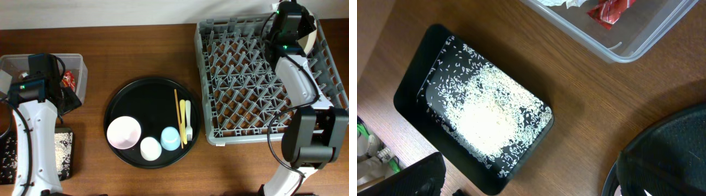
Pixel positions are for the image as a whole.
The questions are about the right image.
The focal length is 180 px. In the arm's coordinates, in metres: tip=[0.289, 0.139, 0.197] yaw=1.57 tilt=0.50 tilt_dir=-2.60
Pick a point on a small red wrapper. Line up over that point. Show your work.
Small red wrapper: at (607, 10)
Where the gripper would land: (565, 115)
Error right in the picture ≈ 0.058 m
Error up in the picture ≈ 0.150 m
Picture right, in the arm's axes = (cos(yaw), sin(yaw)) = (cos(1.57), sin(1.57)) = (0.001, 1.000)
Picture up, in the arm's axes = (-sin(yaw), cos(yaw)) = (-1.000, 0.001)
Move = error right × picture right + error up × picture up = 0.058 × (0.001, 1.000) + 0.150 × (-1.000, 0.001) = (-0.150, 0.058) m
Target = tip + move = (0.289, 0.139) + (-0.150, 0.058) = (0.139, 0.197) m
Distance to move = √((-0.150)² + 0.058²) = 0.161 m
Lined up to begin with (within 0.02 m)? 0.161 ≥ 0.02, so no
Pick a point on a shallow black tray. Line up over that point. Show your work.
Shallow black tray: at (414, 109)
Where the gripper would land: (565, 115)
Error right in the picture ≈ -0.305 m
Error up in the picture ≈ 0.001 m
Picture right, in the arm's axes = (cos(yaw), sin(yaw)) = (cos(1.57), sin(1.57)) = (0.001, 1.000)
Picture up, in the arm's axes = (-sin(yaw), cos(yaw)) = (-1.000, 0.001)
Move = error right × picture right + error up × picture up = -0.305 × (0.001, 1.000) + 0.001 × (-1.000, 0.001) = (-0.001, -0.305) m
Target = tip + move = (0.289, 0.139) + (-0.001, -0.305) = (0.288, -0.166) m
Distance to move = √((-0.001)² + (-0.305)²) = 0.305 m
Lined up to begin with (within 0.02 m)? 0.305 ≥ 0.02, so no
